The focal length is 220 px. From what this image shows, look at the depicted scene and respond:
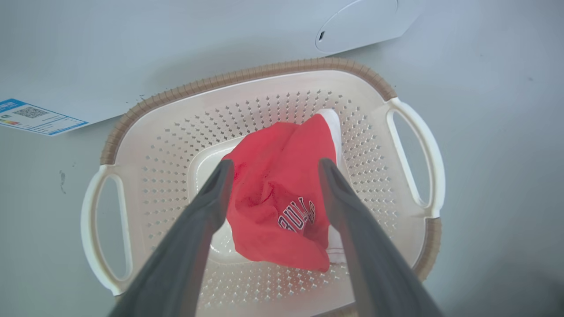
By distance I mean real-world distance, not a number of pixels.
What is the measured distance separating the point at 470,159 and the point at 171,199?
0.48 meters

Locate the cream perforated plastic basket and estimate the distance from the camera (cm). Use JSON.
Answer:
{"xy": [246, 75], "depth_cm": 21.8}

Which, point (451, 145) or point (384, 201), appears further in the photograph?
point (451, 145)

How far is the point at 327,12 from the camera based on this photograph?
24.8 cm

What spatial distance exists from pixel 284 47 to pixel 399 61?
9.24 inches

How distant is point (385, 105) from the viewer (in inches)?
8.69

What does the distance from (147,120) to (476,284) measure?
1.706ft

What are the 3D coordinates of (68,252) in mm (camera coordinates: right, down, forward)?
(-347, 163, 338)

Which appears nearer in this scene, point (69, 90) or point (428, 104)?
point (69, 90)

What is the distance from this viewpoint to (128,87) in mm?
277

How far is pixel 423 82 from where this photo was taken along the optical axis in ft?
1.25

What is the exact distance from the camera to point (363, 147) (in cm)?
27.8

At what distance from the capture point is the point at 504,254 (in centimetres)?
33.0

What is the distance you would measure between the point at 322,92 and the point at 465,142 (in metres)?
0.29

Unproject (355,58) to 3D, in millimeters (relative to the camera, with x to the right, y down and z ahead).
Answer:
(133, -168, 384)

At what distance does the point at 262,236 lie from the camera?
7.79 inches

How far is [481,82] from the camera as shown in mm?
380
